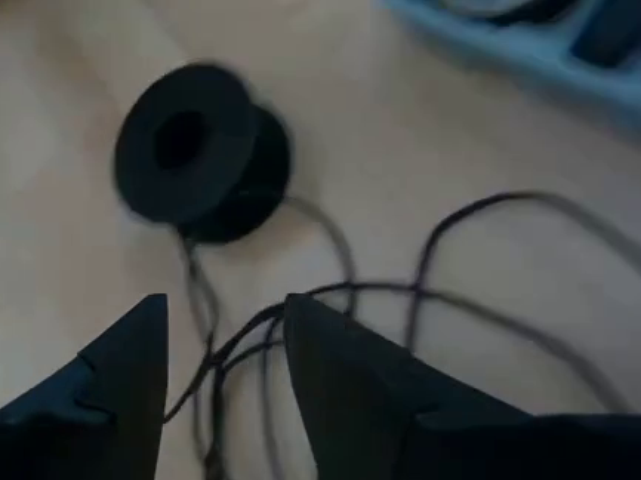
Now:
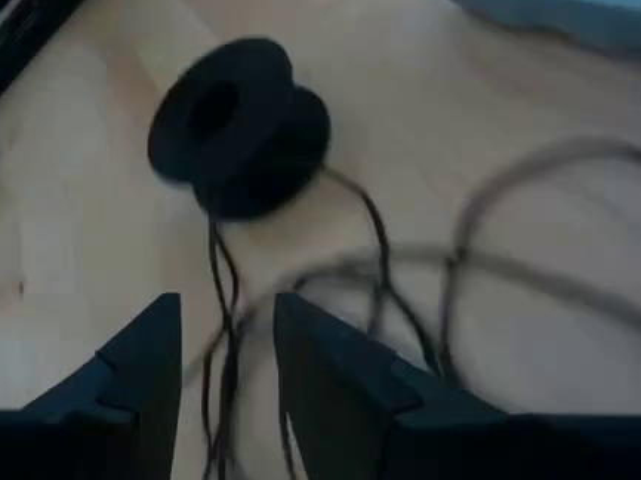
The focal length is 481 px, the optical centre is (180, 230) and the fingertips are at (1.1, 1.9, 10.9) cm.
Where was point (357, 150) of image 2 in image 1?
[319, 174]
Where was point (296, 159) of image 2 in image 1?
[264, 188]
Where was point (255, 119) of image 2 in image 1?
[224, 156]
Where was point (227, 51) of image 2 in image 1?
[187, 76]
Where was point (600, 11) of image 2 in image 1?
[539, 71]
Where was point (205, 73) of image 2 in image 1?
[164, 99]
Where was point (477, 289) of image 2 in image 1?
[434, 323]
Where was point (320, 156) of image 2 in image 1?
[284, 184]
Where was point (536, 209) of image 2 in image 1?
[483, 249]
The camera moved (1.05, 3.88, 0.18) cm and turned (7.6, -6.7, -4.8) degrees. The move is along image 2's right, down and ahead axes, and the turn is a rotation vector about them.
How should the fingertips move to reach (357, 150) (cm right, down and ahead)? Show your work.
Same point in image 1: (319, 174)
Lens distortion: small
With the camera's turn undone = (319, 174) rotated by (-7.6, 6.7, 4.8) degrees = (383, 252)
Disparity in y = 252 - 150 = 102 px
Pixels from centre = 252 - 230 = 22 px
Depth = (focal length * move down - pixels from centre * move ahead) / disparity = (481 * 3.88 - 22 * 0.18) / 102 = (1866.28 - 3.96) / 102 = 1862.32 / 102 = 18.3 cm
Right of the camera = (x - centre x) * depth / focal length = (357 - 180) * 18.3 / 481 = 6.7 cm
Down from the camera = (y - centre y) * depth / focal length = (150 - 230) * 18.3 / 481 = -3.0 cm
Offset = (right, down, depth) - fingertips = (6.7, -3.0, 18.3) - (1.1, 1.9, 10.9) = (5.6, -4.9, 7.4) cm
Between the fingers? no
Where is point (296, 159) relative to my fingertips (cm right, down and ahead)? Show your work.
Same point in image 1: (264, 188)
Lens distortion: small
With the camera's turn undone = (264, 188) rotated by (-7.6, 6.7, 4.8) degrees = (324, 261)
Disparity in y = 261 - 159 = 102 px
Pixels from centre = 261 - 230 = 31 px
Depth = (focal length * move down - pixels from centre * move ahead) / disparity = (481 * 3.88 - 31 * 0.18) / 102 = (1866.28 - 5.58) / 102 = 1860.7 / 102 = 18.2 cm
Right of the camera = (x - centre x) * depth / focal length = (296 - 180) * 18.2 / 481 = 4.4 cm
Down from the camera = (y - centre y) * depth / focal length = (159 - 230) * 18.2 / 481 = -2.7 cm
Offset = (right, down, depth) - fingertips = (4.4, -2.7, 18.2) - (1.1, 1.9, 10.9) = (3.3, -4.6, 7.3) cm
Between the fingers? no
